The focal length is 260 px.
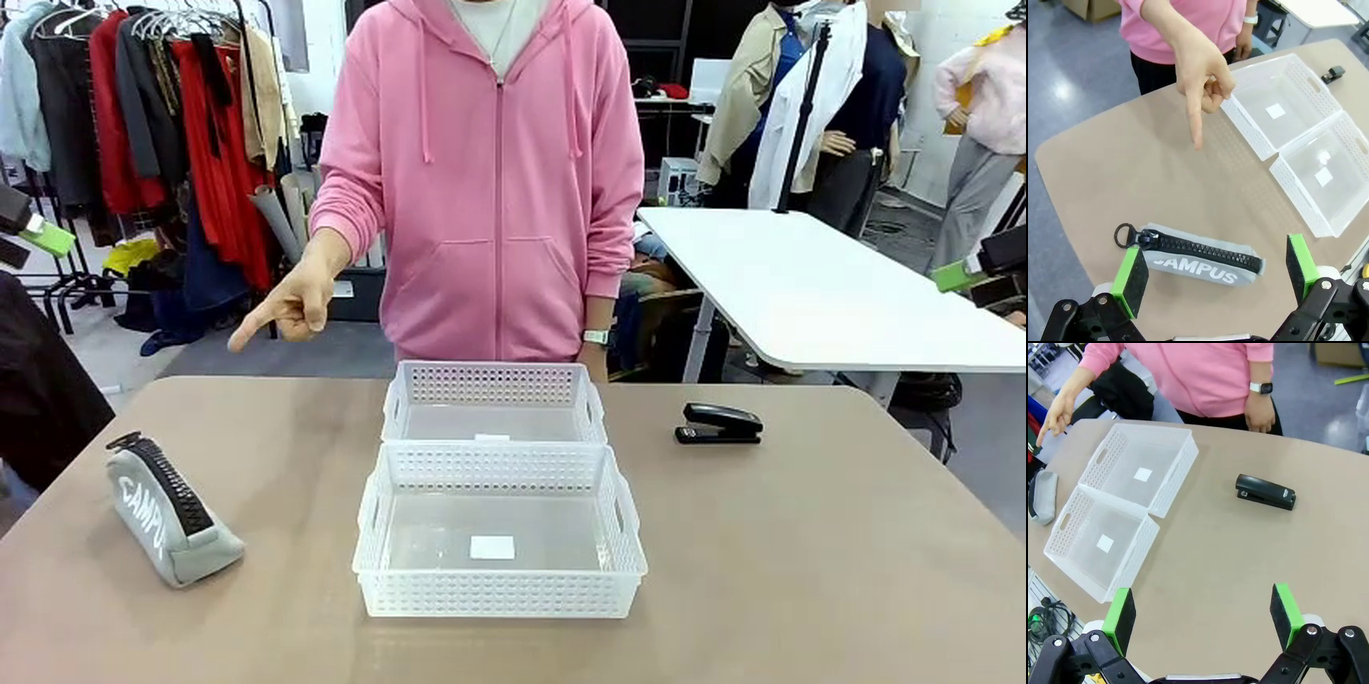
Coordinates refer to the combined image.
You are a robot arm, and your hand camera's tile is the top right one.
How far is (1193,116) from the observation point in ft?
1.21

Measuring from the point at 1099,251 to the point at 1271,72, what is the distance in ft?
2.01

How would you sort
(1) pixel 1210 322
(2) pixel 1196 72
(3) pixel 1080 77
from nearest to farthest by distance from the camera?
(2) pixel 1196 72 → (1) pixel 1210 322 → (3) pixel 1080 77

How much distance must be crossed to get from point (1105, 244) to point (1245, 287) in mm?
278

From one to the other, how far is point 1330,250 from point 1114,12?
7.732ft

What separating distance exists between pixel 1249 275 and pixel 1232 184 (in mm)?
201

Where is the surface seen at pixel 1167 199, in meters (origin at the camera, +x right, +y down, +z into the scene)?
(-0.060, 0.056, 0.496)

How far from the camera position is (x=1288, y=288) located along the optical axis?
474mm

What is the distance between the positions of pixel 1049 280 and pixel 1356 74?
1.74m

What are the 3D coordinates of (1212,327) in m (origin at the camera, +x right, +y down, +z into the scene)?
(0.028, 0.290, 0.417)

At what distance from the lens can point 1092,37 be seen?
180.6 cm

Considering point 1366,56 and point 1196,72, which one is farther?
point 1366,56

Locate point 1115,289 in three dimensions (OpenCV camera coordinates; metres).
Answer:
(-0.036, 0.051, 0.099)

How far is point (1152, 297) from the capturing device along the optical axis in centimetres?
41.9

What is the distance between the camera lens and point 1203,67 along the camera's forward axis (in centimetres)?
35.7

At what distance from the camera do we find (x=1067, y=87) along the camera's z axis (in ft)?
5.19

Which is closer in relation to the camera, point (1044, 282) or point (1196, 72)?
point (1196, 72)

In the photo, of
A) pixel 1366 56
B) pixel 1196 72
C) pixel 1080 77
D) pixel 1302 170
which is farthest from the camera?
pixel 1366 56

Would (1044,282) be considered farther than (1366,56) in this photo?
No

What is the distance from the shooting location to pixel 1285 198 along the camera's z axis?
0.55m

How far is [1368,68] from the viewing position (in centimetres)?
254.2

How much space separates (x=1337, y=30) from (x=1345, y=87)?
2.88 metres

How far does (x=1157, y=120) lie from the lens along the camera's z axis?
55.7cm
